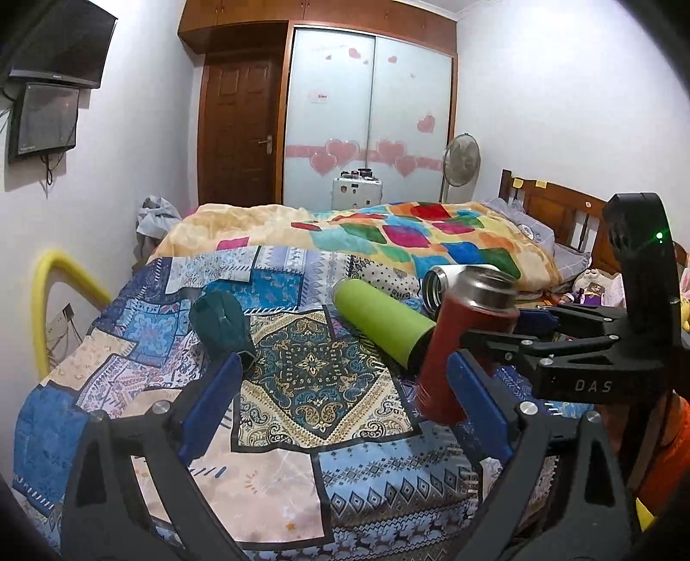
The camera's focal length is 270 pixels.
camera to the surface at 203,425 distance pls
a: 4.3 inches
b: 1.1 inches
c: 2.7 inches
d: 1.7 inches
c
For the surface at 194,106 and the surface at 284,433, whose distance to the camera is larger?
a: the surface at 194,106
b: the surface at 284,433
a
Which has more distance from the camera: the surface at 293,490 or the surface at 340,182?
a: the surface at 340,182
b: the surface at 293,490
a
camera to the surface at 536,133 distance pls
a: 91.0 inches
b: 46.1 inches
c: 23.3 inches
b
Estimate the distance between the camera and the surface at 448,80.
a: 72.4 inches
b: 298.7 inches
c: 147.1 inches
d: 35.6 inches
a
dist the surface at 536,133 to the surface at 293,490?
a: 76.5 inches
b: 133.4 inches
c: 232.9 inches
a
